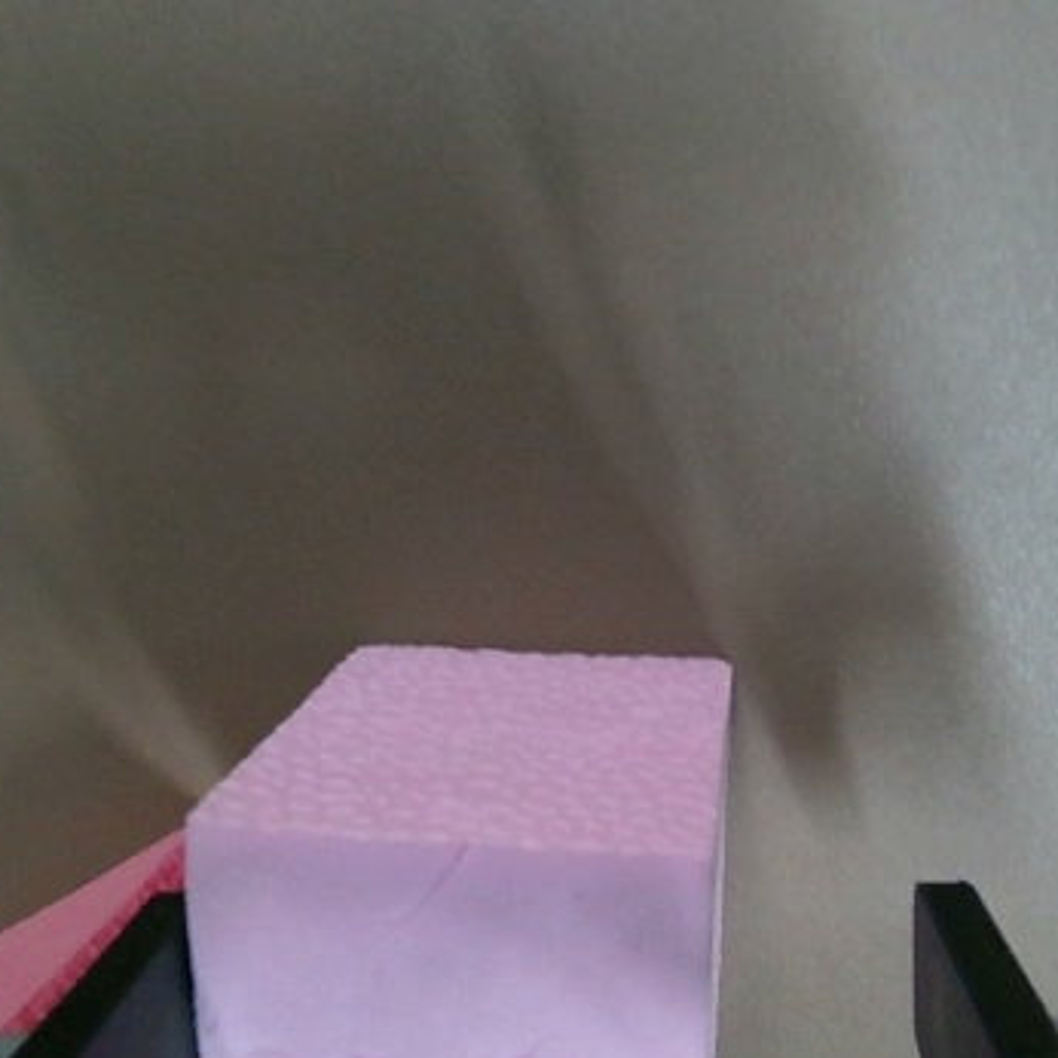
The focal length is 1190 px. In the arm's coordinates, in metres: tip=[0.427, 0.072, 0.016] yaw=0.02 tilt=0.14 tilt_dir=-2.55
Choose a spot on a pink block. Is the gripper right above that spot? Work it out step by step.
Pink block: at (472, 928)
Spot straight below the gripper: (568, 900)
Error right in the picture: about -0.004 m
Error up in the picture: about 0.019 m, ignoring height (the point only appears below the landing spot because of the viewpoint)
Picture right, in the arm's axes = (cos(yaw), sin(yaw)) = (cos(0.02), sin(0.02)) = (1.000, 0.020)
Picture up, in the arm's axes = (-sin(yaw), cos(yaw)) = (-0.020, 1.000)
Move = error right * picture right + error up * picture up = -0.004 * (1.000, 0.020) + 0.019 * (-0.020, 1.000) = (-0.004, 0.019) m
New position = tip + move = (0.427, 0.072) + (-0.004, 0.019) = (0.423, 0.091) m
Distance to move = sqrt((-0.004)^2 + 0.019^2) = 0.019 m
Lined up (within 0.02 m)? 0.019 < 0.02, so yes
